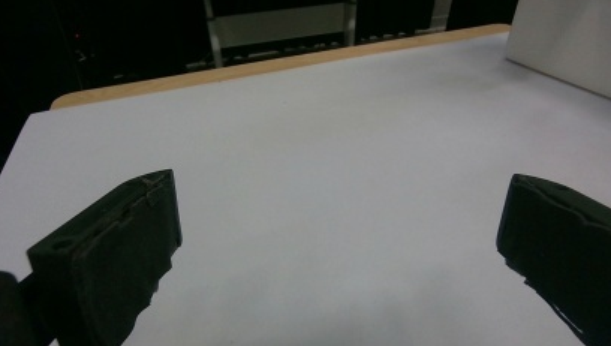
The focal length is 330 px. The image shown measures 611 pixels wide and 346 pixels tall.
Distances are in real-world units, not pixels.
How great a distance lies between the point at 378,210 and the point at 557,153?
176 mm

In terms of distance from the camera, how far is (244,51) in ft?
6.85

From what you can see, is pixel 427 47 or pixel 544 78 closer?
pixel 544 78

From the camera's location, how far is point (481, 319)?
163mm

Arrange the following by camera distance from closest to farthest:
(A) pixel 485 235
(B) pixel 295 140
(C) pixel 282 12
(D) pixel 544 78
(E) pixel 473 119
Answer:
(A) pixel 485 235, (B) pixel 295 140, (E) pixel 473 119, (D) pixel 544 78, (C) pixel 282 12

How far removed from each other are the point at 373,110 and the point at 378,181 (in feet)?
0.38

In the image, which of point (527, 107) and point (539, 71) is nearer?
point (527, 107)

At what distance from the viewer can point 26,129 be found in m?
0.32

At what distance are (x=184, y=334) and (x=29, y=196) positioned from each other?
0.18 metres

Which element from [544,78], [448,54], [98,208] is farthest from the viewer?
[448,54]

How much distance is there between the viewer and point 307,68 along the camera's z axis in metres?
0.43

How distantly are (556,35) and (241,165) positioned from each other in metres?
0.39

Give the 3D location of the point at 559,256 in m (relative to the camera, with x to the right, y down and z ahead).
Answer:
(0.058, 0.019, 0.073)

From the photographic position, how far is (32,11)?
103.3 centimetres

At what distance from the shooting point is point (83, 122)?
0.33m

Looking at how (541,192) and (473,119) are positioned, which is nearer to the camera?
(541,192)

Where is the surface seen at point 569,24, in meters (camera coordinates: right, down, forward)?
(0.293, -0.164, 0.354)

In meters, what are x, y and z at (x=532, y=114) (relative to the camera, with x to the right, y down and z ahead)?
(0.229, -0.059, 0.323)

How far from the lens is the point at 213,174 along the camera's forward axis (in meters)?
0.26

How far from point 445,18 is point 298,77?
102.49 inches

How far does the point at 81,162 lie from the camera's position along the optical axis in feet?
0.90

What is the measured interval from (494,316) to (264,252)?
0.424ft

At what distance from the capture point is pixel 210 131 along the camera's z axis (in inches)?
12.17
